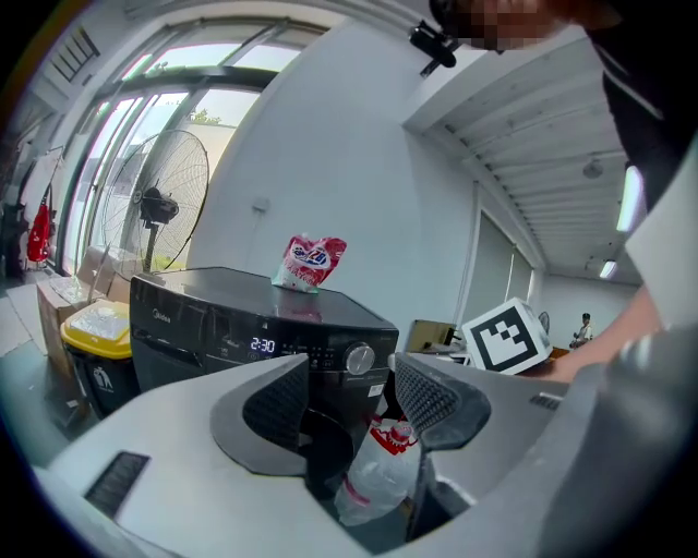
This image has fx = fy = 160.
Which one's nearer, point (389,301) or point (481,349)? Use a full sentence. Looking at point (389,301) and point (481,349), what sits nearer the lens is point (481,349).
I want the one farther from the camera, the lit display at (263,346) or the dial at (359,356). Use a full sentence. Of the lit display at (263,346) and the dial at (359,356), the one sitting further away is the dial.
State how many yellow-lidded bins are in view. One
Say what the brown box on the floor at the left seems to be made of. Cardboard
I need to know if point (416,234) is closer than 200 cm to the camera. Yes
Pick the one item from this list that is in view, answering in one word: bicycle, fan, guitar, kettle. Fan
